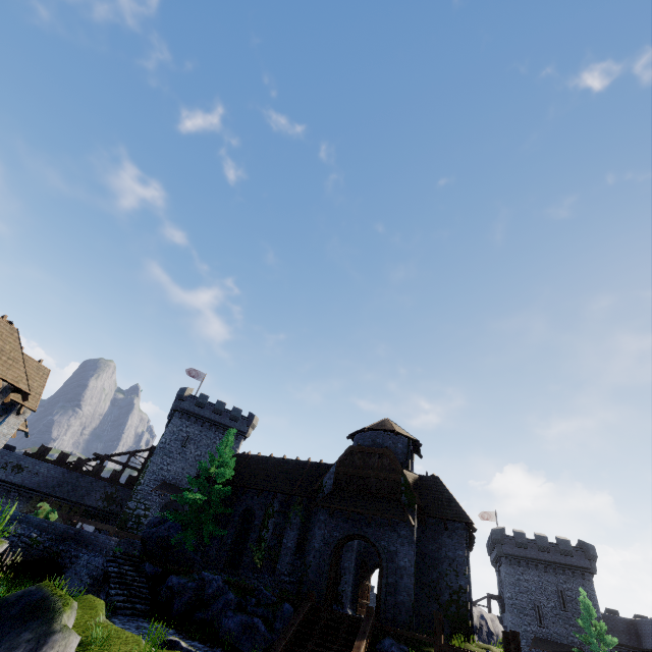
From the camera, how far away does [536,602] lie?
40250mm

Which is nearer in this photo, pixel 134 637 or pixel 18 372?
pixel 134 637

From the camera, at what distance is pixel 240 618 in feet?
47.2

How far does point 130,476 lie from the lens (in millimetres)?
40469

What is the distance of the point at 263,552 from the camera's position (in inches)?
901

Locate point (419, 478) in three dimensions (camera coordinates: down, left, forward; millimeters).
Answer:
(11548, -7068, 24719)

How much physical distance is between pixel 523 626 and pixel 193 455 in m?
45.4

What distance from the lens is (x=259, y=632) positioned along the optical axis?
1402 cm

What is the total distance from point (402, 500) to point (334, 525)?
4522 mm

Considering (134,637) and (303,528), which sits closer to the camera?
(134,637)

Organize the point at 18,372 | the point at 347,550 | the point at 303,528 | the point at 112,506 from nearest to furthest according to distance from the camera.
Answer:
1. the point at 18,372
2. the point at 303,528
3. the point at 347,550
4. the point at 112,506

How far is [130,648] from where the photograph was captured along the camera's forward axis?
7609mm

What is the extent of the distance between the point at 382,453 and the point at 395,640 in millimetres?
9265

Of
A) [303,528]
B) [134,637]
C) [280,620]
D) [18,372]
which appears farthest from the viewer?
[303,528]

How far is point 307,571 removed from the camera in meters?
19.1

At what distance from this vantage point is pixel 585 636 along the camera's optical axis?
32.6 metres

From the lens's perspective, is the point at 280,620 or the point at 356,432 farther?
the point at 356,432

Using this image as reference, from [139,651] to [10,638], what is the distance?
235cm

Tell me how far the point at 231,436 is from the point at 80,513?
68.8 ft

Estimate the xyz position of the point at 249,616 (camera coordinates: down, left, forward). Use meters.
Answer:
(12.87, 3.40, 14.42)

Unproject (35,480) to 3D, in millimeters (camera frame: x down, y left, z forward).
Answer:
(16585, 31254, 35031)

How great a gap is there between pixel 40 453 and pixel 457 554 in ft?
144

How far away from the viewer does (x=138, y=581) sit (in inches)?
674
